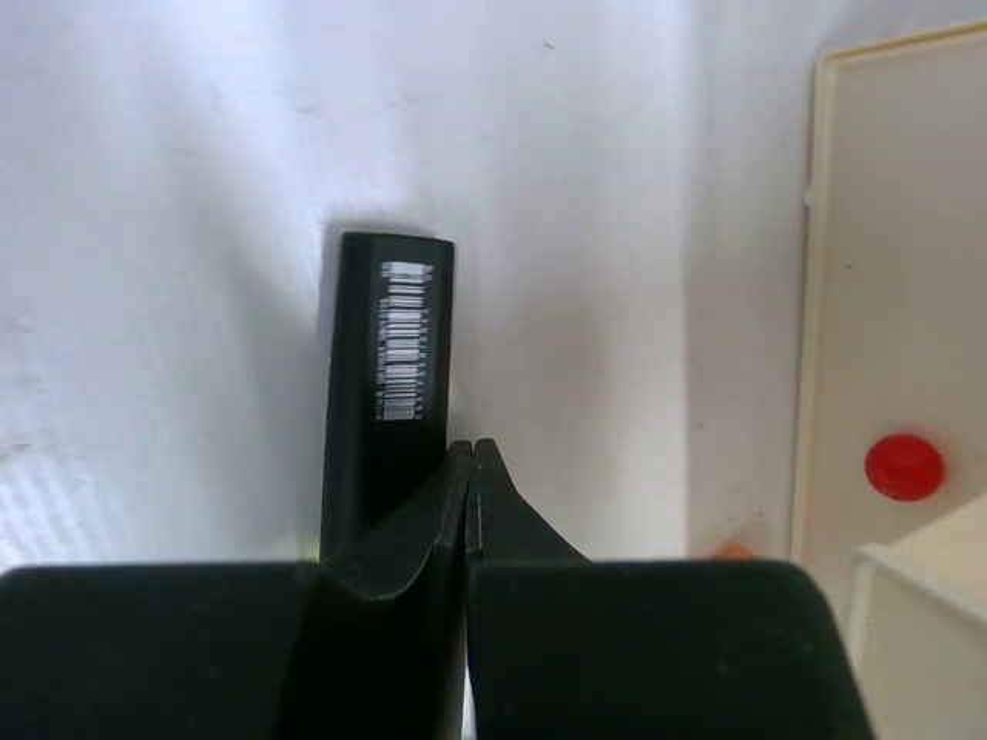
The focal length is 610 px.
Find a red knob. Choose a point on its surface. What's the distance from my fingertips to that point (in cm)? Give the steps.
Where the fingertips would meet: at (475, 453), depth ≈ 14.9 cm
Red knob: at (906, 470), depth ≈ 17.0 cm
Ahead = object depth - fingertip depth = 17.0 - 14.9 = 2.1 cm
Right of the fingertips ≈ 12.1 cm
Down from the fingertips ≈ 0.8 cm
Total distance = sqrt(ahead^2 + right^2 + down^2) = sqrt(2.1^2 + 12.1^2 + 0.8^2) = 12.3 cm
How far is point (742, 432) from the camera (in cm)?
19.6
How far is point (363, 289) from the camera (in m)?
0.120
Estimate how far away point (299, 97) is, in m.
0.114
